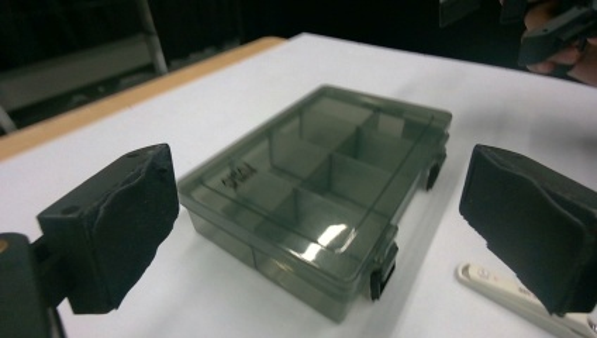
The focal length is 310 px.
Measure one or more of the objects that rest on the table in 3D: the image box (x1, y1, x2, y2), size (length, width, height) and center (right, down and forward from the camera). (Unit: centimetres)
- translucent green plastic box: [179, 86, 451, 321], [19.2, 14.0, 5.1], [2.7, 0.3, 24.4] cm

